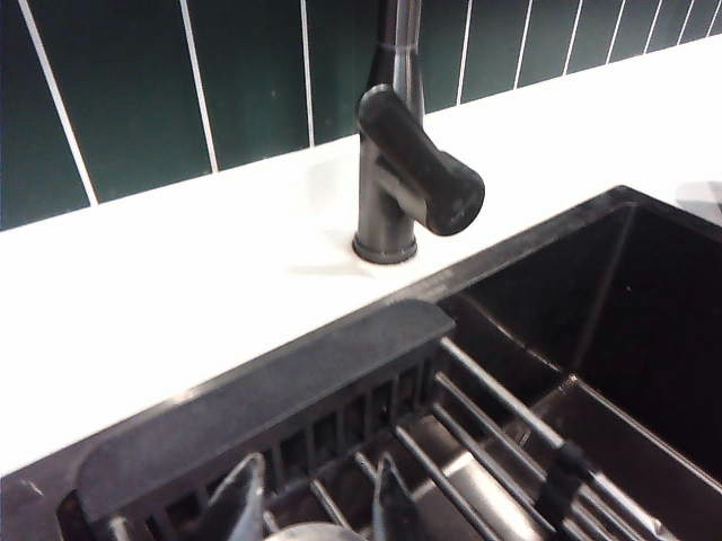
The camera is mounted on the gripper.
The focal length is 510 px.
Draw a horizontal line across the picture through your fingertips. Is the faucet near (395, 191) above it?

Yes

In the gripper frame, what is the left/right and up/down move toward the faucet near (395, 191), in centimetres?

2.2 centimetres right, 2.9 centimetres down

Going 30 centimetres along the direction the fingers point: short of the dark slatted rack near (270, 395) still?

No

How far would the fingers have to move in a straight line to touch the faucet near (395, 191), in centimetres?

23.5 centimetres

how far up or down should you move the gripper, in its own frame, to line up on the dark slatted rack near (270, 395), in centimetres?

10.5 centimetres down

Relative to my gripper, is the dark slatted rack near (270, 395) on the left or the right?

Left

